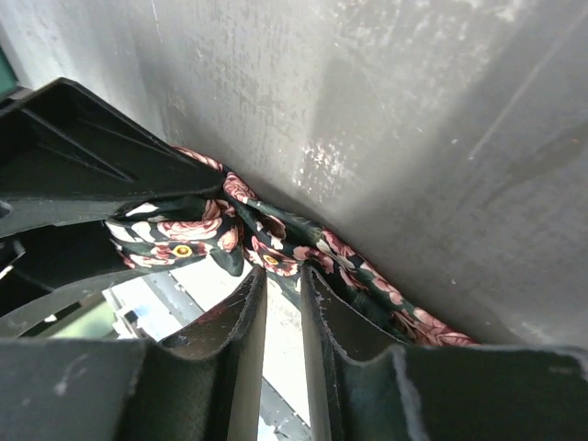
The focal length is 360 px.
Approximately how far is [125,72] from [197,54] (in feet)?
0.239

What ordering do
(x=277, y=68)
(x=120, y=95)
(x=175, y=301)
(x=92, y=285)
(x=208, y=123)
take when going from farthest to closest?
1. (x=175, y=301)
2. (x=120, y=95)
3. (x=92, y=285)
4. (x=208, y=123)
5. (x=277, y=68)

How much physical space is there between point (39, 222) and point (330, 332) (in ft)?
0.376

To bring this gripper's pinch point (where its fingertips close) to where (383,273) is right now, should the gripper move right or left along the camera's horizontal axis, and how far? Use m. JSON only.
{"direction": "right", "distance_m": 0.033}

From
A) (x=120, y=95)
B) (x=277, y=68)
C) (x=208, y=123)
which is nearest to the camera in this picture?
(x=277, y=68)

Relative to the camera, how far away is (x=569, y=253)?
73 mm

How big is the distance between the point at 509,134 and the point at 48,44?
29.1 cm

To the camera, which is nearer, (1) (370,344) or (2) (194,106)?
(1) (370,344)

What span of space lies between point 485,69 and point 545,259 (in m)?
0.042

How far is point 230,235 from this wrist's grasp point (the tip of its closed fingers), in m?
0.027

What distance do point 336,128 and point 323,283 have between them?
0.050m

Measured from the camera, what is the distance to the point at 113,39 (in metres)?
0.167

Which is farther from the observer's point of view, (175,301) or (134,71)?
(175,301)

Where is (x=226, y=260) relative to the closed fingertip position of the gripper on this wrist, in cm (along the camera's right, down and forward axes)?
(-2.6, -0.4, 0.9)

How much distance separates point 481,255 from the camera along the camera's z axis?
88 millimetres

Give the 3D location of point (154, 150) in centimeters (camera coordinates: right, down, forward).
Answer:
(-5.9, -3.1, 15.1)

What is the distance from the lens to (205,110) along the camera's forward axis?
0.143 meters

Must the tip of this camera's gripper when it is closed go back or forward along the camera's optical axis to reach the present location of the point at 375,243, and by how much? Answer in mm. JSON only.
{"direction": "back", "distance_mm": 35}

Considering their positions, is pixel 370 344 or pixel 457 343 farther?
pixel 457 343

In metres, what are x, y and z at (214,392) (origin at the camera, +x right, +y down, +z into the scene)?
(-0.011, 0.024, 0.051)

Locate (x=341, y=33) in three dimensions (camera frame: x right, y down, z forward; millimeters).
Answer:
(11, -44, 82)

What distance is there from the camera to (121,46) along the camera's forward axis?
165 millimetres

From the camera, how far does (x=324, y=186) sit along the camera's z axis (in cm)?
11.6

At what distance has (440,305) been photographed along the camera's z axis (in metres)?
0.108

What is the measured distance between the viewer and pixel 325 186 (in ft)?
0.380

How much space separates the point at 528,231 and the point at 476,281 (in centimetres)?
2.2

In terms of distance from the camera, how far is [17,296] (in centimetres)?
15.2
